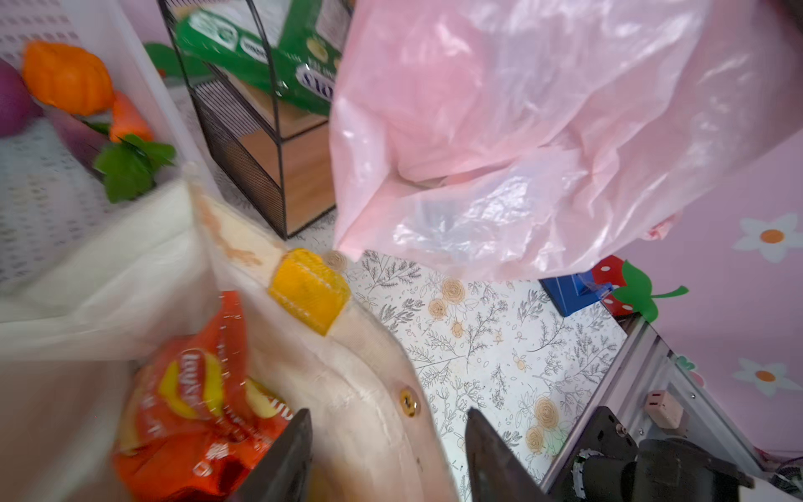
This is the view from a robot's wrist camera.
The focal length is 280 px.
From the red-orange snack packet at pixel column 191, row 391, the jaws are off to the right as seen in the photo.
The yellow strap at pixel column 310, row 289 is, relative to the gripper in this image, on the left.
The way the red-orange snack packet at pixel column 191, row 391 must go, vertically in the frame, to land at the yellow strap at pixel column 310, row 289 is up.
